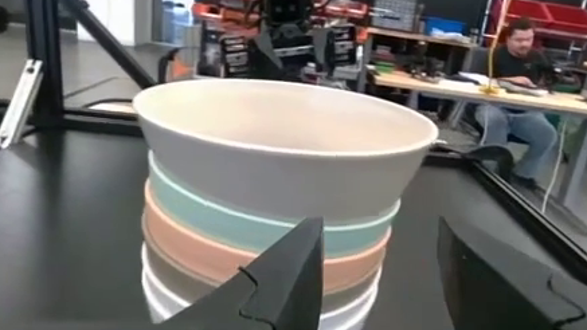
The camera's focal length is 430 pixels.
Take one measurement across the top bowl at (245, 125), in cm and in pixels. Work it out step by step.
Actual span ~ 13.4 cm
Edges: (146, 135), (418, 165)
Span in the image = sqrt((418 - 146)**2 + (165 - 135)**2) = 274 px
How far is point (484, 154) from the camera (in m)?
0.817
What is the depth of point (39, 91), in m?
0.672
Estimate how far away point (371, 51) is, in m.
2.948
